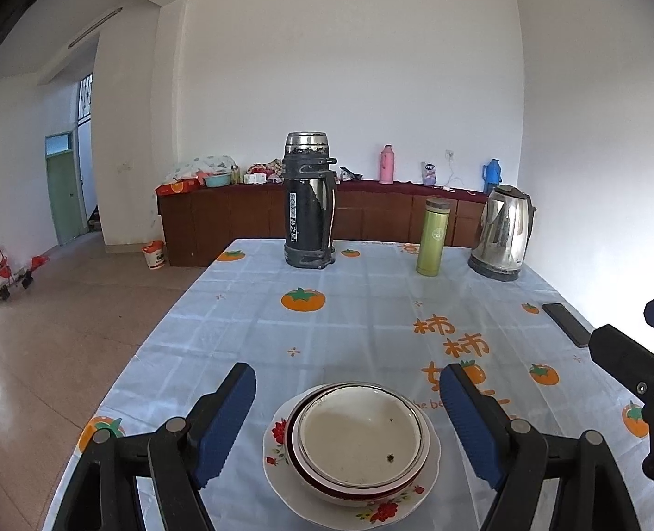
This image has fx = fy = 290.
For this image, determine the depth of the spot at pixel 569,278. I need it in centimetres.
It's roughly 160.0 centimetres from the lens.
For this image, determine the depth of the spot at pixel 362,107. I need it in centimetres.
It's roughly 233.9 centimetres from the lens.
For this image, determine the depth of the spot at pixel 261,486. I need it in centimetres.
It's roughly 22.4 centimetres from the lens.
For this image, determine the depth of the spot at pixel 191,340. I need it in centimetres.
It's roughly 44.6 centimetres from the lens.
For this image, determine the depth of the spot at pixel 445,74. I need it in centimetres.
It's roughly 209.2 centimetres from the lens.
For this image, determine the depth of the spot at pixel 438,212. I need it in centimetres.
It's roughly 61.6 centimetres from the lens.
